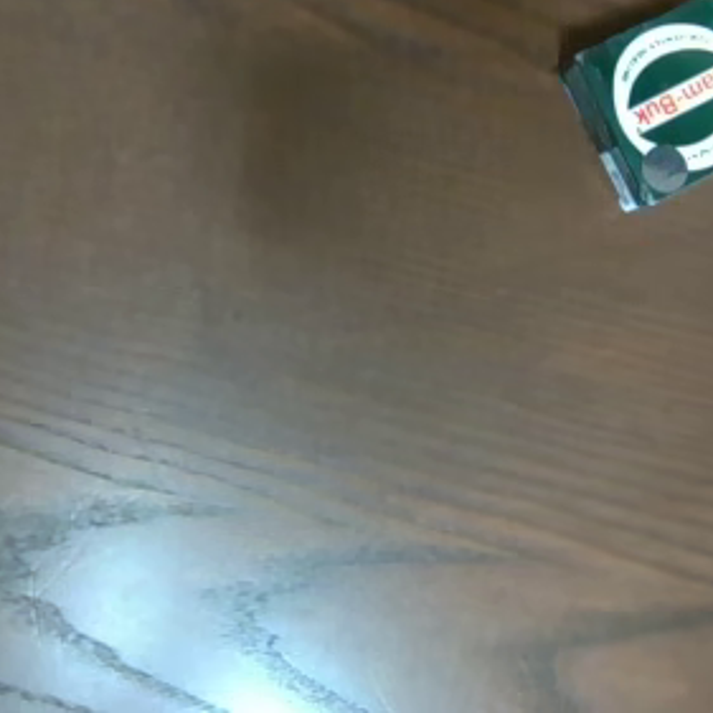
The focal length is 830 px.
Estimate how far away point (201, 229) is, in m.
0.306
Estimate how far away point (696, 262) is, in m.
0.326
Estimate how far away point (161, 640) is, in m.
0.295
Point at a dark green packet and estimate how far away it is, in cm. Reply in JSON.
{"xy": [668, 92], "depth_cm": 30.2}
